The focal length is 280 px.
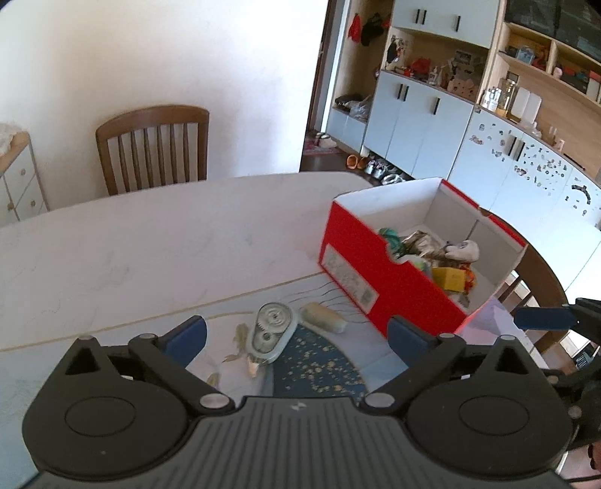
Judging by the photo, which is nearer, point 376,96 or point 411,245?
point 411,245

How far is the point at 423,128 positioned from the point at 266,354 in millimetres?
2214

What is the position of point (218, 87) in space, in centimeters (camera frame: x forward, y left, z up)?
(97.5, 32.0, 66.6)

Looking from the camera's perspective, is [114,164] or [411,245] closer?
[411,245]

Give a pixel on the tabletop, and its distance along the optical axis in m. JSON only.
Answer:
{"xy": [150, 240], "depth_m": 0.386}

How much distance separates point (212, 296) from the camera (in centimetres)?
33.4

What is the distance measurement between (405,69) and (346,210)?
2512 mm

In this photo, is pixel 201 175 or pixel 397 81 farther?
pixel 397 81

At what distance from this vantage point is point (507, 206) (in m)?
1.49

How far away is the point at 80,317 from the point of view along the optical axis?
0.874ft

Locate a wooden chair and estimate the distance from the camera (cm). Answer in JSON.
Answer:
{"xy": [154, 147], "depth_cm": 96.0}

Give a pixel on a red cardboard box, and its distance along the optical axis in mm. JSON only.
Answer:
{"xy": [375, 271], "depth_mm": 307}

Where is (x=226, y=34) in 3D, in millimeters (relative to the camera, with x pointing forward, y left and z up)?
(826, 275, 842)

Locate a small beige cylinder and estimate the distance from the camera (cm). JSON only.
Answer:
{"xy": [323, 318], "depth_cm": 31.1}

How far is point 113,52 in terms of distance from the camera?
655 mm

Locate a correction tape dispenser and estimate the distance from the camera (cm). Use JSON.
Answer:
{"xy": [272, 333], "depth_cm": 29.3}

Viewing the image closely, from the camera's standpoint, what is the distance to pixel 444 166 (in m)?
1.85

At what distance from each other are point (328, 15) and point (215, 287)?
3122mm

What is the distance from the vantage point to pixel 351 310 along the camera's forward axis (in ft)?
1.15

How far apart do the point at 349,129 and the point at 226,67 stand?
6.492ft

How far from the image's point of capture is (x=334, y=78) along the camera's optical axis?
8.427ft

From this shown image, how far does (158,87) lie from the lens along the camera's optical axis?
2.791 ft
